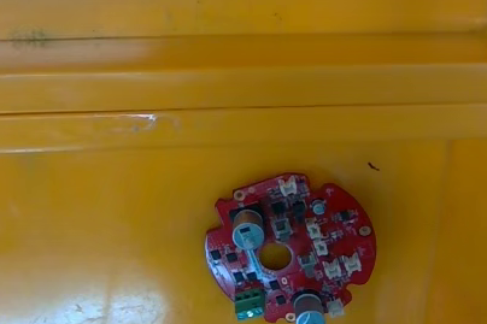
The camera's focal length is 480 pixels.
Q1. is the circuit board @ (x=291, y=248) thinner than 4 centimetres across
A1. No.

